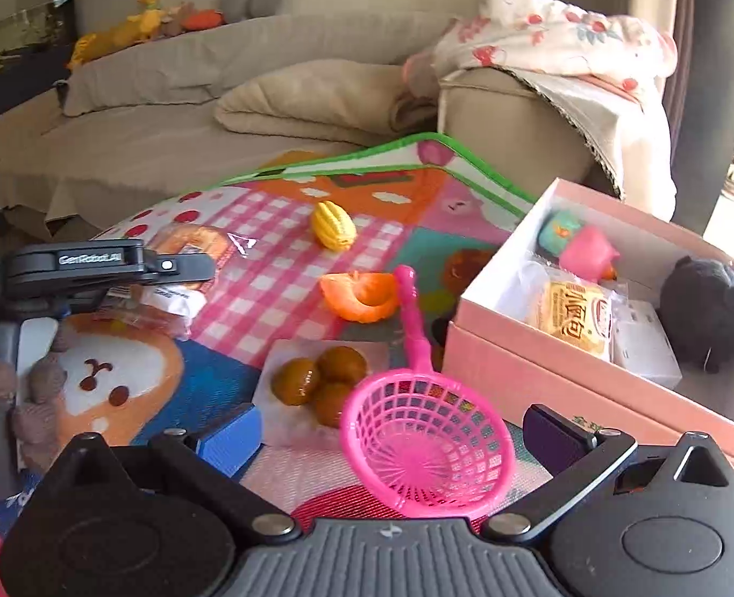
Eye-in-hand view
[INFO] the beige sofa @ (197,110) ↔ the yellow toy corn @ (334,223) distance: 110.0 cm.
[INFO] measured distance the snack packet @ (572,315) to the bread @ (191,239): 26.1 cm.
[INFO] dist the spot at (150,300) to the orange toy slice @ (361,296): 14.1 cm.
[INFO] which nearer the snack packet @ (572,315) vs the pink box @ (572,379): The pink box.
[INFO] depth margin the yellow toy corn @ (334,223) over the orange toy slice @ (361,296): 5.8 cm.
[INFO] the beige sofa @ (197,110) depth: 111.7 cm.
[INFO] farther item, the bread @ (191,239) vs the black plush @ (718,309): The bread.
